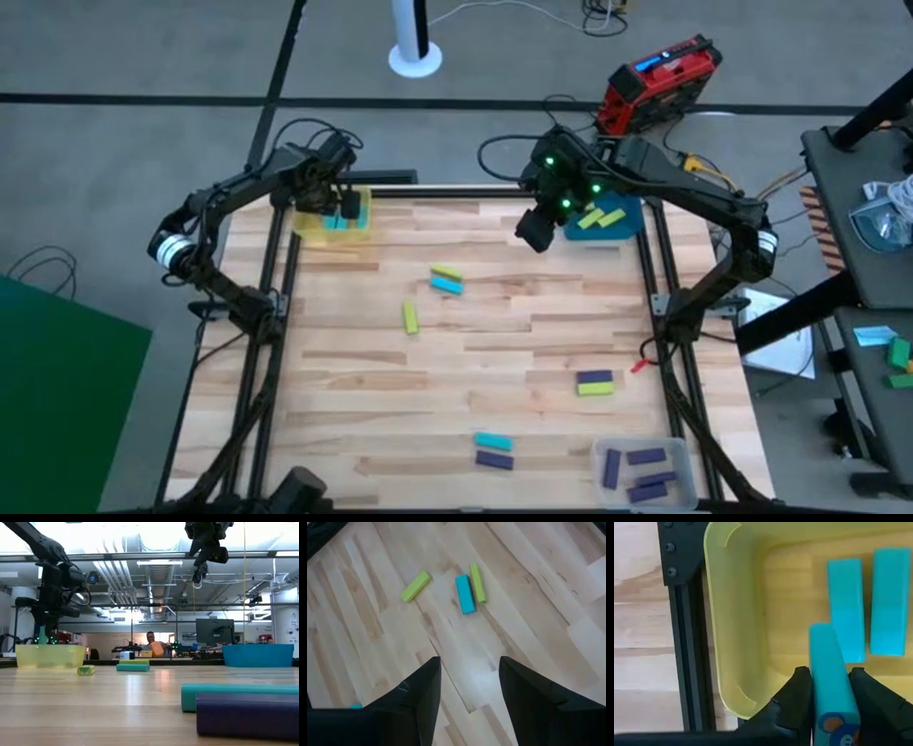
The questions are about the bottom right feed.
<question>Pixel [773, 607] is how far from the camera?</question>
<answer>approx. 22.0 centimetres</answer>
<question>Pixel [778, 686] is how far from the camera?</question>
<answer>approx. 22.4 centimetres</answer>
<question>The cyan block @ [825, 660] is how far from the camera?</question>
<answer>approx. 10.0 centimetres</answer>
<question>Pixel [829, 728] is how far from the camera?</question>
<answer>approx. 7.3 centimetres</answer>
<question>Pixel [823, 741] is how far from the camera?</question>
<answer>approx. 7.4 centimetres</answer>
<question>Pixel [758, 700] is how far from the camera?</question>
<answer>approx. 19.0 centimetres</answer>
